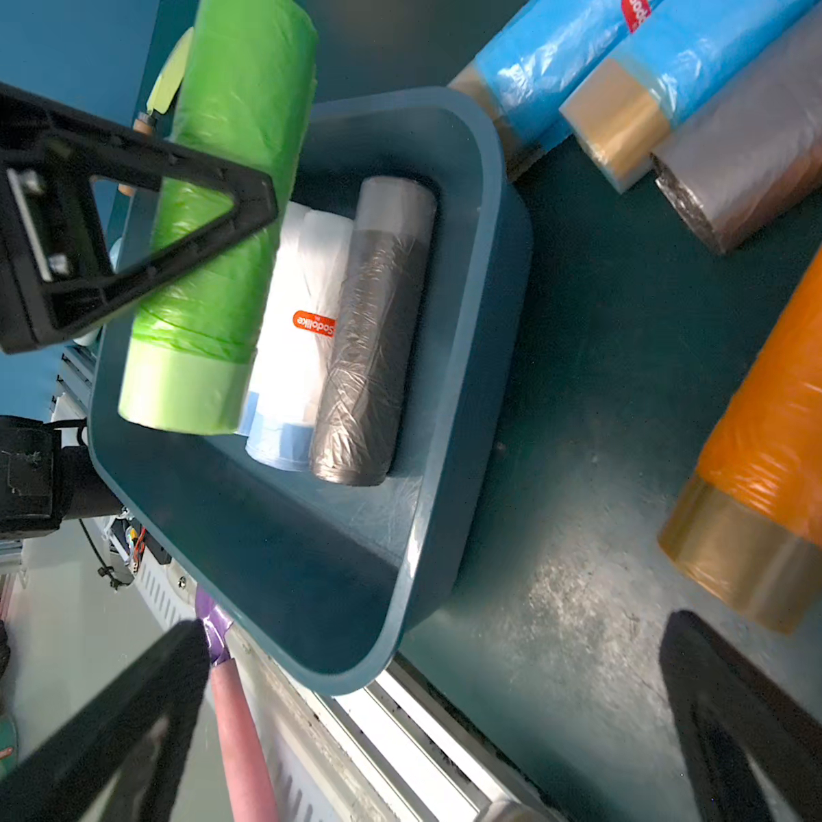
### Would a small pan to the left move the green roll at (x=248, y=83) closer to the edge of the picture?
No

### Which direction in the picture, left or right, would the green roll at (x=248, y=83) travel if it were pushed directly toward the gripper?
Right

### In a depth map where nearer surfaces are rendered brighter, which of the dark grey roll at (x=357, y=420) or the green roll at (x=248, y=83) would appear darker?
The dark grey roll

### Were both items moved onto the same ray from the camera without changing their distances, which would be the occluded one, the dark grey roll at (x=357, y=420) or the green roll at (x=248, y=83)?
The dark grey roll

